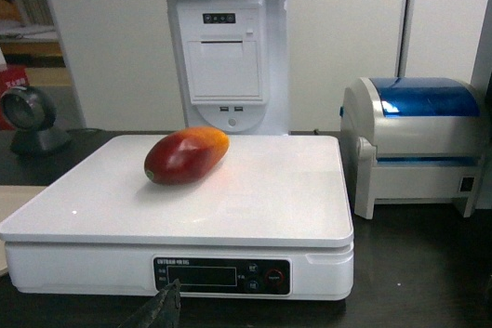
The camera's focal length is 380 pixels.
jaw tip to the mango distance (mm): 349
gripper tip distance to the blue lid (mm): 443
